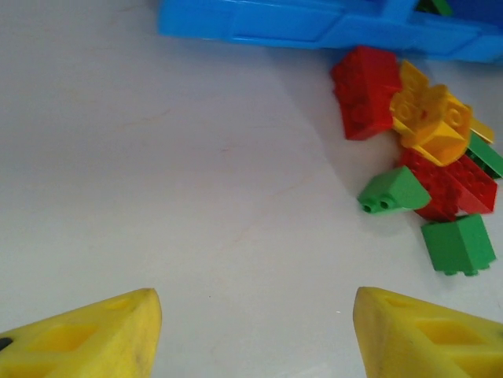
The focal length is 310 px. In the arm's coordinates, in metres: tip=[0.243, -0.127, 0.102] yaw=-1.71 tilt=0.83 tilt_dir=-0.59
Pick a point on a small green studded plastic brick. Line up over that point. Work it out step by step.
Small green studded plastic brick: at (395, 190)
Going straight down, the gripper lands at: (189, 291)
Gap right in the image ≈ 0.131 m
Gap up in the image ≈ 0.063 m
Image right, in the arm's axes = (cos(yaw), sin(yaw)) = (cos(-1.71), sin(-1.71)) = (-0.139, -0.990)
Image up, in the arm's axes = (-sin(yaw), cos(yaw)) = (0.990, -0.139)
Move = gap right × image right + gap up × image up = 0.131 × (-0.139, -0.990) + 0.063 × (0.990, -0.139) = (0.044, -0.138) m
New position = tip + move = (0.243, -0.127) + (0.044, -0.138) = (0.287, -0.265) m
Length of the move = √(0.044² + (-0.138)²) = 0.145 m
Lined up to begin with (within 0.02 m)? 0.145 ≥ 0.02, so no
